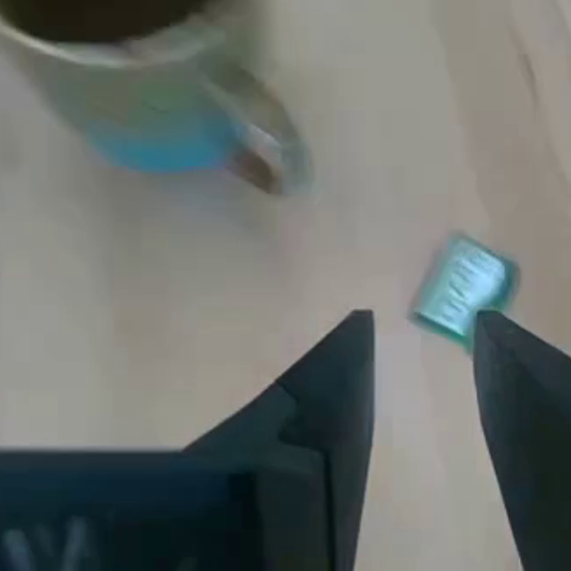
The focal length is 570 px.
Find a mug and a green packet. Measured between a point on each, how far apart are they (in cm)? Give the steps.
Mug: pixel (161, 93), depth ≈ 20.0 cm
Green packet: pixel (472, 280), depth ≈ 28.2 cm
Gap across the image ≈ 14.3 cm
Depth gap = 28.2 − 20.0 = 8.2 cm
Distance = √(gap across the image² + depth gap²) = √(14.3² + 8.2²) = 16.5 cm
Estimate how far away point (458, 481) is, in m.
0.248
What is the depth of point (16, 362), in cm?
24.7
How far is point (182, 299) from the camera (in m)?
0.265
